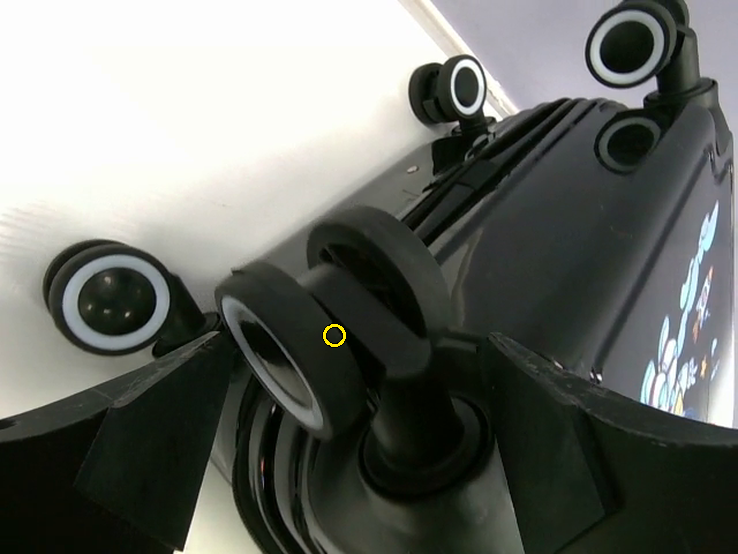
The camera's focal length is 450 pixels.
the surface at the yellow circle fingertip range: 3.1 centimetres
